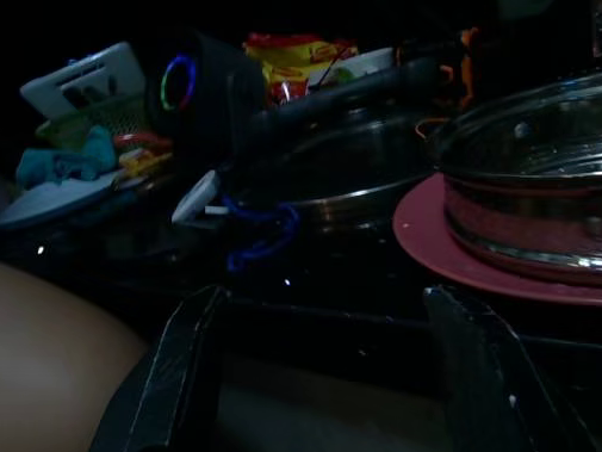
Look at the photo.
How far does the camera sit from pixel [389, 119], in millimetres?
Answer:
477 millimetres.
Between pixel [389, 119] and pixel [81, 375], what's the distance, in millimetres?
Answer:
352 millimetres.
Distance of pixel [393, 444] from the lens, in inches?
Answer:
11.4 inches.
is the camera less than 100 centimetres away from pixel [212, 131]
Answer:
Yes.
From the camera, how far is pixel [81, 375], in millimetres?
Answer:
257 millimetres.
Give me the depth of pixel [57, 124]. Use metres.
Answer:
0.848 metres.
